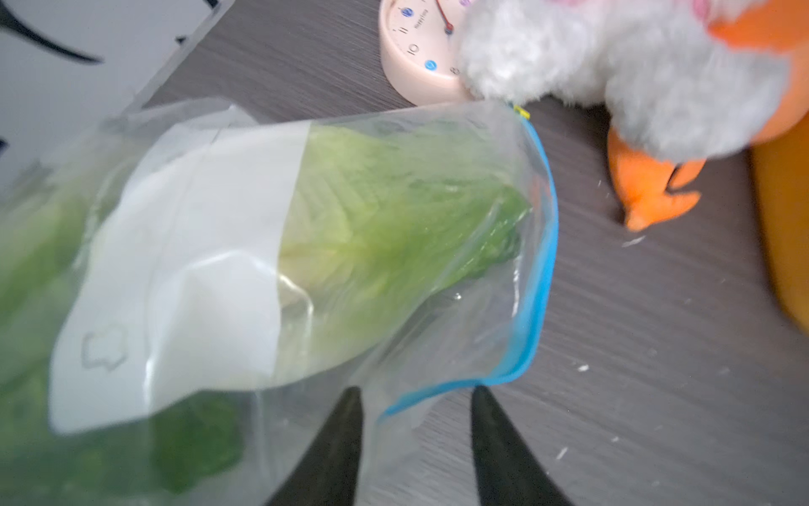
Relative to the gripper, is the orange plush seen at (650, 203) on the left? no
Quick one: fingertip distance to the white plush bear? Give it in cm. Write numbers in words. twenty centimetres
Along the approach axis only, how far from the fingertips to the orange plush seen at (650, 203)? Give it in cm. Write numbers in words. fifteen centimetres
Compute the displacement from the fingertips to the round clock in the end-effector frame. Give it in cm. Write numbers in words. right: one centimetre, up: thirteen centimetres, forward: twenty-one centimetres
